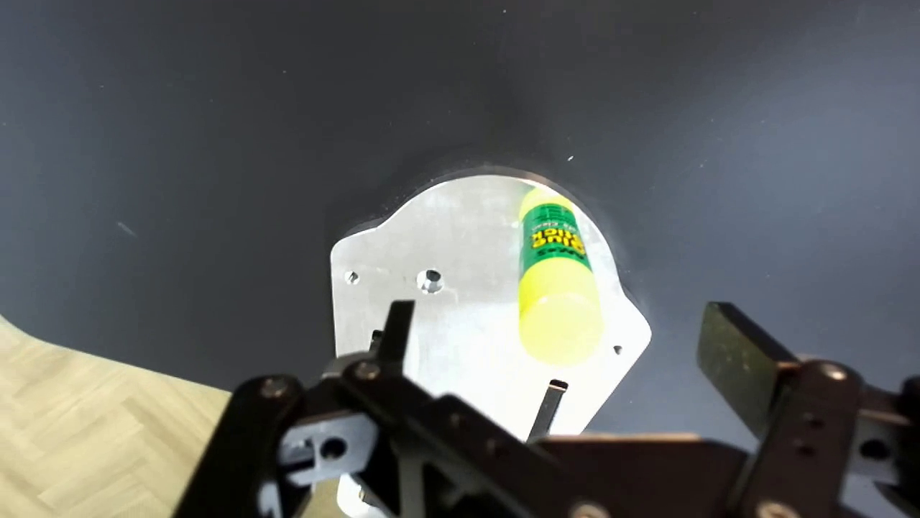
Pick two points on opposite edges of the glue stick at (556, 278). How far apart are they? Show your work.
Real size ~ 3.0 cm
Opposite edges: (520, 279), (594, 277)
Size in the image = sqrt((594 - 520)**2 + (279 - 277)**2) = 74 px
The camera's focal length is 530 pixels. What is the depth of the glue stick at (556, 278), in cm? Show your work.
Distance from the camera = focal length * real size / size in the image = 530 * 3.0 / 74 = 21.5 cm
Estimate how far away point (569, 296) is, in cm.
19.6
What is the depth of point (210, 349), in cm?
36.7
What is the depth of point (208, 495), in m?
0.081
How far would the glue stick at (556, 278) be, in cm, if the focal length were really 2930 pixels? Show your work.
Distance from the camera = focal length * real size / size in the image = 2930 * 3.0 / 74 = 118.8 cm
